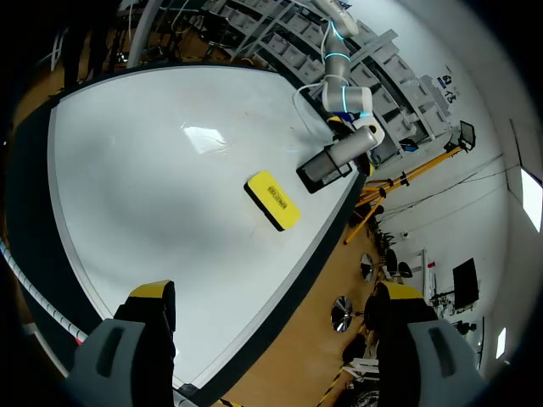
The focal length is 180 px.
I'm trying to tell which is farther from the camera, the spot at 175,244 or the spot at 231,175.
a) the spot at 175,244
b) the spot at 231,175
b
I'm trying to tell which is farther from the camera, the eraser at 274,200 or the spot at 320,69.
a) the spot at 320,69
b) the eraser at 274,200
a
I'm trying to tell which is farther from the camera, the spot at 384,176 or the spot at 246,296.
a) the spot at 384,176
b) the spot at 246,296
a
